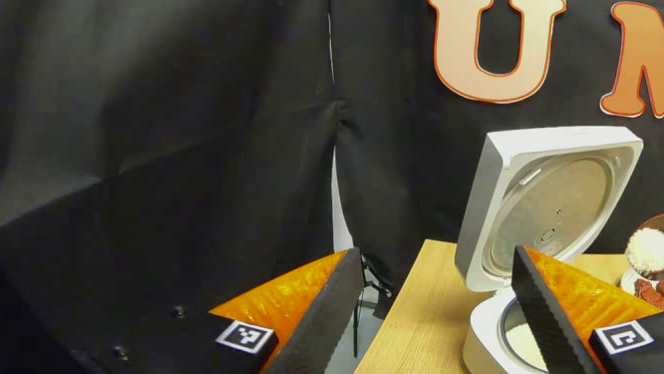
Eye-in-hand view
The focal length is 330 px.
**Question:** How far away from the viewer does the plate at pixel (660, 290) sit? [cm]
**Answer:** 38.0 cm

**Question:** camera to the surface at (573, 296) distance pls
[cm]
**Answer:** 8.5 cm

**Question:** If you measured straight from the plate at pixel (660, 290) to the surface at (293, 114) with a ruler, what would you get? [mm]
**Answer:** 970 mm

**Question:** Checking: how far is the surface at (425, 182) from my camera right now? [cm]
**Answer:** 89.0 cm

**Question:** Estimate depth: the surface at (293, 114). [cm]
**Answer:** 74.0 cm

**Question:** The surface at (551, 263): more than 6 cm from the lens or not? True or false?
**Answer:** true

